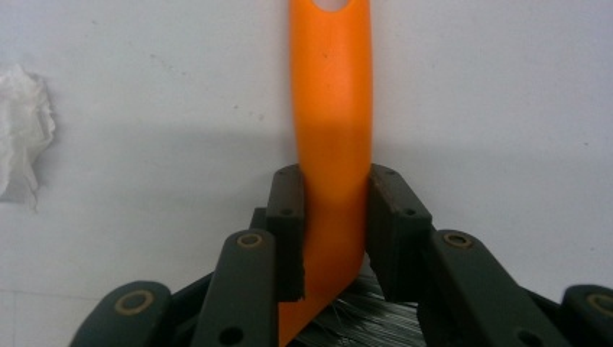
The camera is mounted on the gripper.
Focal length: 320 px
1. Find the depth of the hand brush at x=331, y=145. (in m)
0.081 m
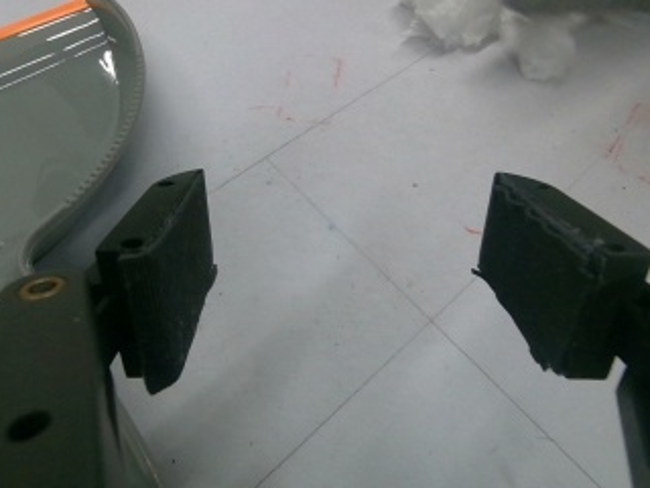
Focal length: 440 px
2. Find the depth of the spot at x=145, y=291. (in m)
0.076 m
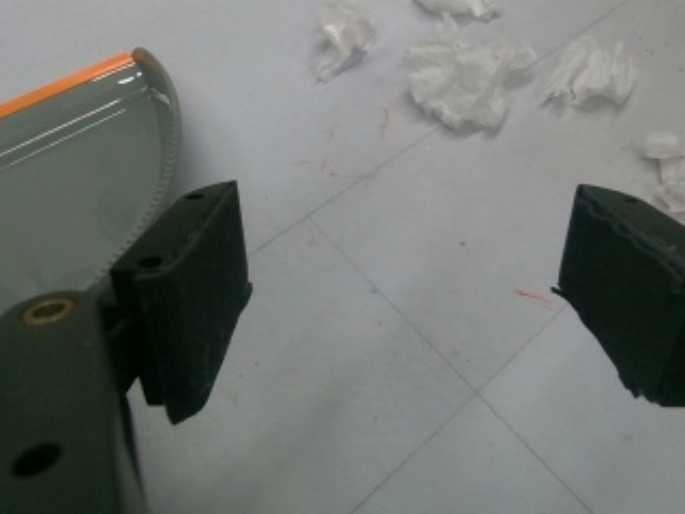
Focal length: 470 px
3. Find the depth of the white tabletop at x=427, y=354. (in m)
0.158 m
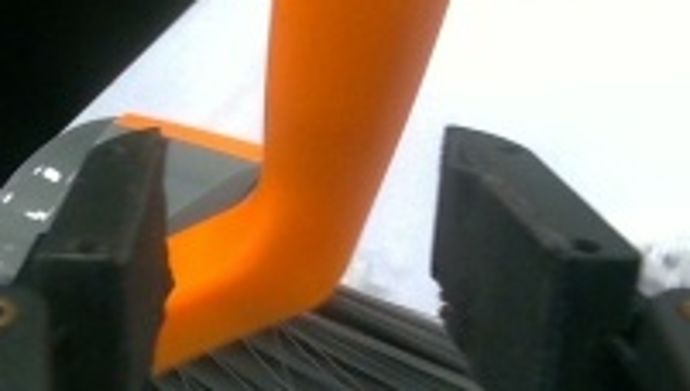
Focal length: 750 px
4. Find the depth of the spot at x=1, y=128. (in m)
0.857 m
